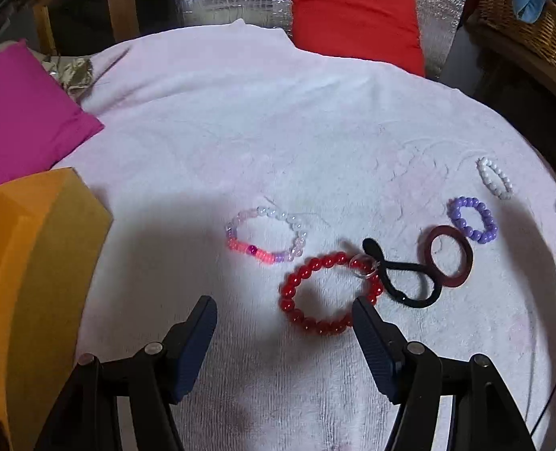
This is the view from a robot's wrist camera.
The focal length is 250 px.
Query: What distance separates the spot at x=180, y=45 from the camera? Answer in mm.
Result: I'd say 338 mm.
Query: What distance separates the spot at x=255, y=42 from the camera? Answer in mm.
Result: I'd say 363 mm.
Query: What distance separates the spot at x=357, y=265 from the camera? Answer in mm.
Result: I'd say 158 mm.
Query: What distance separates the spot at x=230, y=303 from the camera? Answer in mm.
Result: I'd say 144 mm.
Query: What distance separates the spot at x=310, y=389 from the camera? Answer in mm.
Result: I'd say 114 mm.
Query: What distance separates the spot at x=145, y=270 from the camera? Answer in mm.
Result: I'd say 152 mm.
